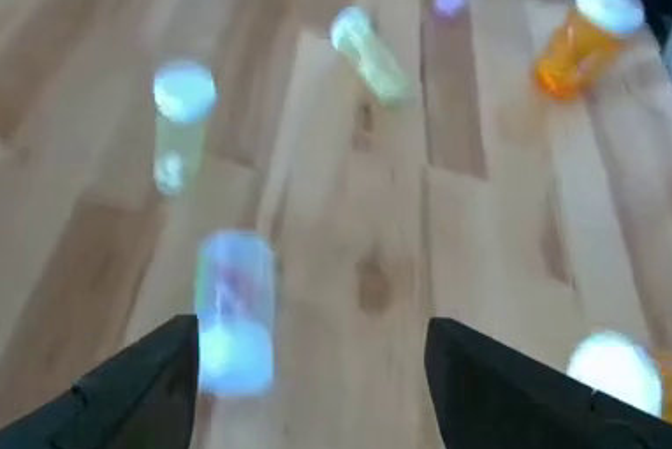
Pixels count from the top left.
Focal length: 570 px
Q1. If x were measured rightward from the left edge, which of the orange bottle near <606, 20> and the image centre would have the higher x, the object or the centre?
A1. the object

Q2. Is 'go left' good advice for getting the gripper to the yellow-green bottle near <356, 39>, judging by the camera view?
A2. no

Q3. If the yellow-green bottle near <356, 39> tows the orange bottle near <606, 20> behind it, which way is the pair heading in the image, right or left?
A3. left

